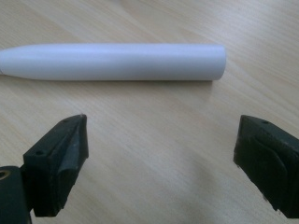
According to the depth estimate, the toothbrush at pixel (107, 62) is 13.4 centimeters from the camera.
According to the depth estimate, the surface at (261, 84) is 16.4 centimeters from the camera.
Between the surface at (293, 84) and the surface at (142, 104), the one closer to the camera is the surface at (142, 104).
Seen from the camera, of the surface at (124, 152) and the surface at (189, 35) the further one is the surface at (189, 35).
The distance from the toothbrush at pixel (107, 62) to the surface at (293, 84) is 14.8 centimeters.
